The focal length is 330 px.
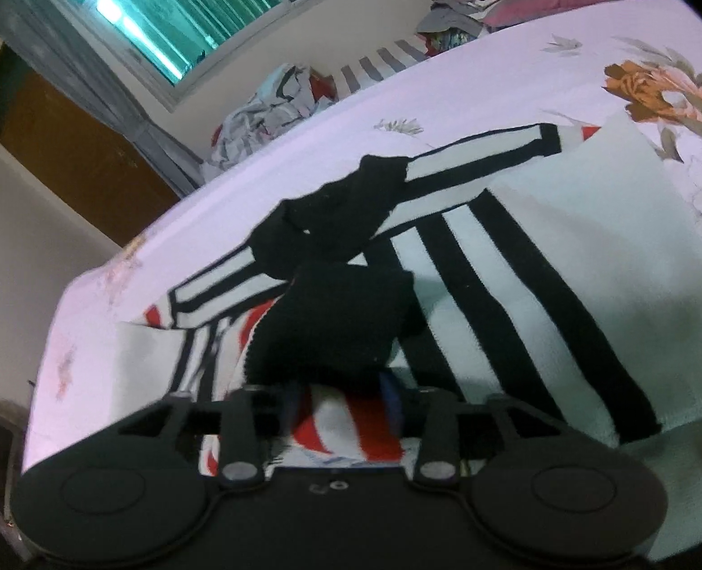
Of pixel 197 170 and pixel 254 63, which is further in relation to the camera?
pixel 197 170

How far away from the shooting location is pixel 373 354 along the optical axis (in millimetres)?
139

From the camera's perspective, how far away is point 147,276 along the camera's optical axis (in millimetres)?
441

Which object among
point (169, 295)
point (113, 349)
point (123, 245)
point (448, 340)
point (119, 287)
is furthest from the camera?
point (123, 245)

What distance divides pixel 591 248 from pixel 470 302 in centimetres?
7.2

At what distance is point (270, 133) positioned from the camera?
115.0 cm

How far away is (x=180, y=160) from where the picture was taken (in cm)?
164.7

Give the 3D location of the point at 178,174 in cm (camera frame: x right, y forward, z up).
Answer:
(-98.5, 167.0, 64.4)

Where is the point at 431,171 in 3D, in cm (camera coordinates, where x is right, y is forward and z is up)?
(6.0, 23.4, 8.4)

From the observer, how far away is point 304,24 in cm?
125.9

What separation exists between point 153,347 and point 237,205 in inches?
7.57

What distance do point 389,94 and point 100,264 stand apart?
263.0 centimetres

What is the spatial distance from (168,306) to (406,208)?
0.267 metres

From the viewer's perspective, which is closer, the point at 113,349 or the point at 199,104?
the point at 113,349

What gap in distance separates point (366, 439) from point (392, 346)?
0.149 ft

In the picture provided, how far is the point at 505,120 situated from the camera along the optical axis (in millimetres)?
227

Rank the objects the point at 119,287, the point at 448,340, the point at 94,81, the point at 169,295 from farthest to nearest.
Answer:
the point at 94,81, the point at 119,287, the point at 169,295, the point at 448,340

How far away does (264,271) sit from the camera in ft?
0.908

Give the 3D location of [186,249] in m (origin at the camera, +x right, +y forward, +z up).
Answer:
(-0.216, 0.401, 0.048)

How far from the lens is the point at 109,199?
5.986ft

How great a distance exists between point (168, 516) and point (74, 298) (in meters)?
0.867

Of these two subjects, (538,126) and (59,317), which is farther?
(59,317)

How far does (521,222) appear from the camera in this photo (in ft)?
0.553
